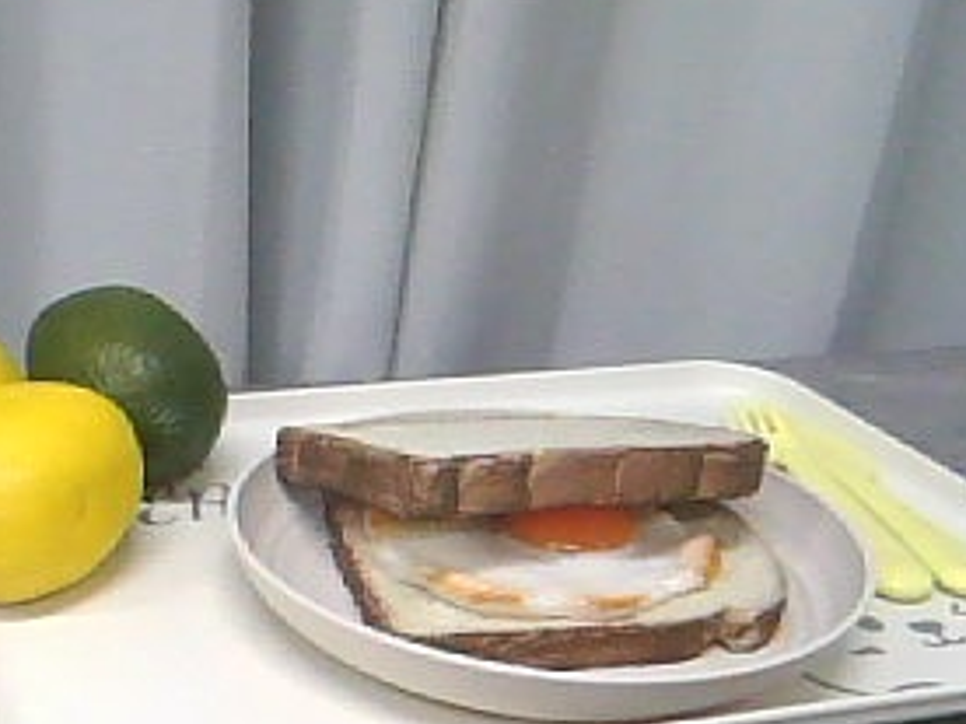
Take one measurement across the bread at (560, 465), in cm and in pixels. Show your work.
Real size ≈ 15.2 cm
Edge pixels: (278, 465), (764, 465)
Size in the image = 764 - 278 = 486 px
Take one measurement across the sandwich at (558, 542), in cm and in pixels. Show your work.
Real size ≈ 13.6 cm
Edge pixels: (330, 542), (761, 542)
Size in the image = 761 - 330 = 431 px
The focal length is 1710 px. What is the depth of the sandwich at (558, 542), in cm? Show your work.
Depth = focal length * real size / size in the image = 1710 * 13.6 / 431 = 54.0 cm
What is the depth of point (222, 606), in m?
0.533
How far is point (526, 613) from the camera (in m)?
0.491
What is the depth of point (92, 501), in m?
0.514
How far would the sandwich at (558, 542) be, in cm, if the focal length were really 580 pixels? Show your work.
Depth = focal length * real size / size in the image = 580 * 13.6 / 431 = 18.3 cm
